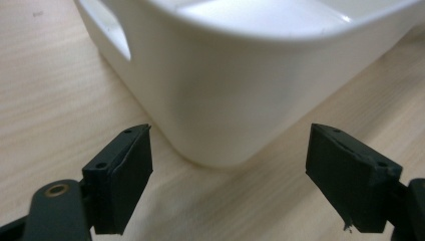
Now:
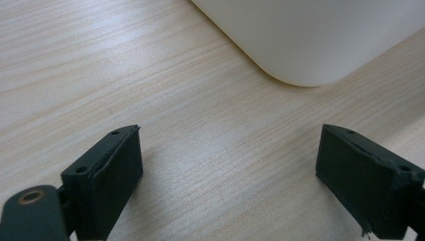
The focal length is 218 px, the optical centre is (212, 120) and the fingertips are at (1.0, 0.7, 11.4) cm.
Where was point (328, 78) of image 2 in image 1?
[235, 159]
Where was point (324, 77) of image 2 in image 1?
[232, 158]
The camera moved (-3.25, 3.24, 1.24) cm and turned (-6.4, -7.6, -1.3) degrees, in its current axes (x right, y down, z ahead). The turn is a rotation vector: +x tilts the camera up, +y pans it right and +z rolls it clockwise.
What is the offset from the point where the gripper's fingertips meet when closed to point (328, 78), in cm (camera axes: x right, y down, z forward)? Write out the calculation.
Same point in image 1: (235, 159)
Lens distortion: small
Corrected for the turn = (235, 159) rotated by (6.4, 7.6, 1.3) degrees = (264, 136)
Parallax in x = 264 - 328 = -64 px
Pixels from centre = 264 - 212 = 52 px
Depth = (focal length * move right - pixels from centre * move ahead) / parallax = (218 * (-3.25) - 52 * 1.24) / (-64) = (-708.5 - 64.48) / (-64) = -772.98 / (-64) = 12.1 cm
Right of the camera = (x - centre x) * depth / focal length = (328 - 212) * 12.1 / 218 = 6.4 cm
Down from the camera = (y - centre y) * depth / focal length = (78 - 120) * 12.1 / 218 = -2.3 cm
From the fingertips = (right, down, depth) - fingertips = (6.4, -2.3, 12.1) - (1.0, 0.7, 11.4) = (5.4, -3.0, 0.7) cm
Between the fingers? no
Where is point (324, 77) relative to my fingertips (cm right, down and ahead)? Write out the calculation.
Same point in image 1: (232, 158)
Lens distortion: small
Corrected for the turn = (232, 158) rotated by (6.4, 7.6, 1.3) degrees = (261, 135)
Parallax in x = 261 - 324 = -63 px
Pixels from centre = 261 - 212 = 49 px
Depth = (focal length * move right - pixels from centre * move ahead) / parallax = (218 * (-3.25) - 49 * 1.24) / (-63) = (-708.5 - 60.76) / (-63) = -769.26 / (-63) = 12.2 cm
Right of the camera = (x - centre x) * depth / focal length = (324 - 212) * 12.2 / 218 = 6.3 cm
Down from the camera = (y - centre y) * depth / focal length = (77 - 120) * 12.2 / 218 = -2.4 cm
From the fingertips = (right, down, depth) - fingertips = (6.3, -2.4, 12.2) - (1.0, 0.7, 11.4) = (5.3, -3.1, 0.8) cm
Between the fingers? no
